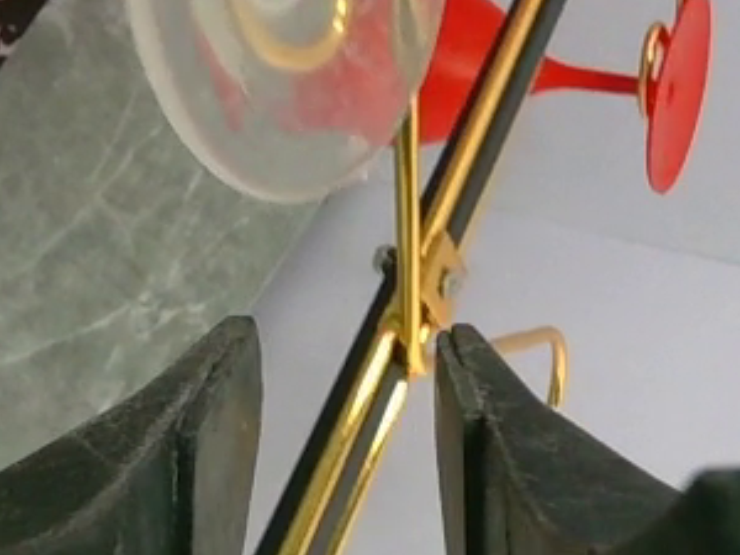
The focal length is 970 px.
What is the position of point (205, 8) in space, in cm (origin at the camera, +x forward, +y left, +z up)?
(11.1, 1.9, 3.1)

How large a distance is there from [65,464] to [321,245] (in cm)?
63.4

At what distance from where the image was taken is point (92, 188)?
19.64 inches

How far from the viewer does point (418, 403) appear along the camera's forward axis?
62.4cm

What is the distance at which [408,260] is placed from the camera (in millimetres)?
190

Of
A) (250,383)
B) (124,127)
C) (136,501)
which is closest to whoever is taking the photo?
(136,501)

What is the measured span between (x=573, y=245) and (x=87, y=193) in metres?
0.336

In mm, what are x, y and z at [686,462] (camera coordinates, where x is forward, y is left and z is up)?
(559, -182, -105)

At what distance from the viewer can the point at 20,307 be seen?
1.568 feet

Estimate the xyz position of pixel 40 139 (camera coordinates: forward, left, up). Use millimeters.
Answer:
(461, 157, 66)

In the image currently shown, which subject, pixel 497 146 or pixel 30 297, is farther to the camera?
pixel 30 297

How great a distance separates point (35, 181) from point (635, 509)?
434 millimetres

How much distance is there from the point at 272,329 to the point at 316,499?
1.639 ft

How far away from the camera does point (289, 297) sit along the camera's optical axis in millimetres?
699

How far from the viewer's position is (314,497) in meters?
0.189

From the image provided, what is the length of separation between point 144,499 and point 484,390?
4.2 centimetres

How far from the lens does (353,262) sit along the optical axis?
27.80 inches

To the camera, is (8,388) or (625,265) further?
(625,265)

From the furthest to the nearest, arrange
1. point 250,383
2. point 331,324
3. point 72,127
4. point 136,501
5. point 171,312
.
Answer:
point 331,324, point 171,312, point 72,127, point 250,383, point 136,501

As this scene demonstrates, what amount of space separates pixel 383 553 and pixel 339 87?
468 mm

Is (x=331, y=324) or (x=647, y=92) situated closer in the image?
(x=647, y=92)

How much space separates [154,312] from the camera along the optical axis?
565 millimetres

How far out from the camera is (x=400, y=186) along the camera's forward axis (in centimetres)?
18.3
